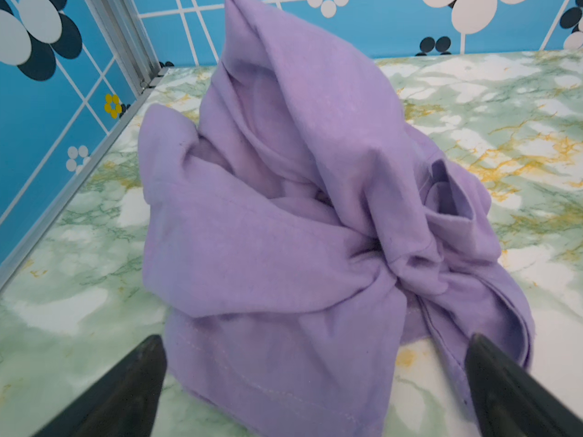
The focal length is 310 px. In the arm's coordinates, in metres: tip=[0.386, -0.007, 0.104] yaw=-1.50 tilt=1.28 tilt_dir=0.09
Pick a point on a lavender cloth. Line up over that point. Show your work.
Lavender cloth: at (298, 282)
Going straight down, the gripper lands at: (320, 416)
Offset right in the image ≈ -0.006 m
Offset up in the image ≈ 0.041 m
Image right, in the arm's axes = (cos(yaw), sin(yaw)) = (cos(-1.50), sin(-1.50)) = (0.071, -0.997)
Image up, in the arm's axes = (-sin(yaw), cos(yaw)) = (0.997, 0.071)
Move = offset right · image right + offset up · image up = -0.006 · (0.071, -0.997) + 0.041 · (0.997, 0.071) = (0.040, 0.009) m
New position = tip + move = (0.386, -0.007) + (0.040, 0.009) = (0.426, 0.002) m
Length of the move = √(0.040² + 0.009²) = 0.041 m
Lined up before the move (within 0.02 m)? 0.041 ≥ 0.02, so no
